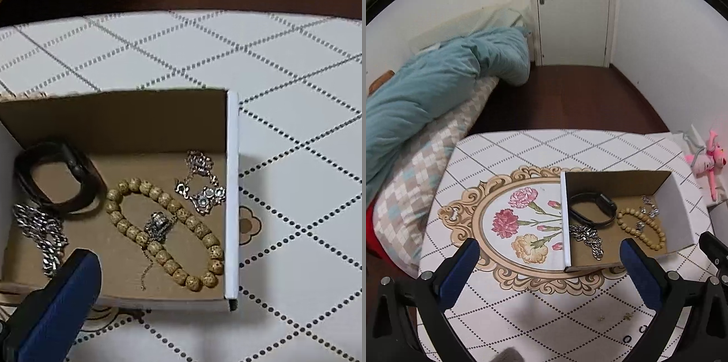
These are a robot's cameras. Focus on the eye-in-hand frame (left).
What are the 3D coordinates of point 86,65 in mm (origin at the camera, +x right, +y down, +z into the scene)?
(-95, -108, 325)

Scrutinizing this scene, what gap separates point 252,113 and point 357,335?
18.6 cm

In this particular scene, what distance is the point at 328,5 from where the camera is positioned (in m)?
0.967

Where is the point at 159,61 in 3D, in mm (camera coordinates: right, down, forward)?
(-23, -109, 315)

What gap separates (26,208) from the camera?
0.259 meters

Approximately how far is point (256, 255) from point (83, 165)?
13.1cm

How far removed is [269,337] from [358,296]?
65 millimetres

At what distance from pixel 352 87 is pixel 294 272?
172mm

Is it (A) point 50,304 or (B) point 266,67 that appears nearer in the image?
(A) point 50,304

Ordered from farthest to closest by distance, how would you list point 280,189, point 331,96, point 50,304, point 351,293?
point 331,96, point 280,189, point 351,293, point 50,304

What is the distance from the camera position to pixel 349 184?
0.787 ft

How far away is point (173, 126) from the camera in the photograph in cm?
23.8

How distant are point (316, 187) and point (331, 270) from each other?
62 millimetres

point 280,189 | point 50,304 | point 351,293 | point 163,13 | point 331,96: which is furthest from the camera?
point 163,13

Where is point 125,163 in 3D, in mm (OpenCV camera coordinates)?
(-43, -12, 269)

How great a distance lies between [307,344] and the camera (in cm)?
19.9

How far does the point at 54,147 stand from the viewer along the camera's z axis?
0.855 feet

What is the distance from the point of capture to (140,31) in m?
0.337

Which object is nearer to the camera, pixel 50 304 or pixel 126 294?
pixel 50 304

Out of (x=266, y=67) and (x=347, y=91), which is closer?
(x=347, y=91)

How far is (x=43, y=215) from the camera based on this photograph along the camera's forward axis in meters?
0.255

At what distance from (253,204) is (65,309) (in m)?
0.177

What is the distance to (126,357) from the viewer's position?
0.693 ft
